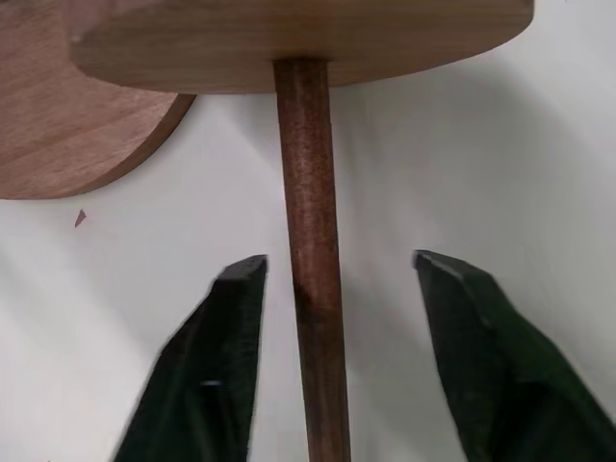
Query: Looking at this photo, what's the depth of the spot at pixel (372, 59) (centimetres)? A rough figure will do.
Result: The camera is separated from the spot at pixel (372, 59) by 9cm.
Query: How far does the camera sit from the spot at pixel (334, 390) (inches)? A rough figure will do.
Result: From the lens, the spot at pixel (334, 390) is about 4in away.
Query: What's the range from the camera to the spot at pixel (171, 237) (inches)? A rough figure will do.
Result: Looking through the camera, the spot at pixel (171, 237) is about 6in away.
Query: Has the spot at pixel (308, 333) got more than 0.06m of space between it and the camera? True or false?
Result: True.
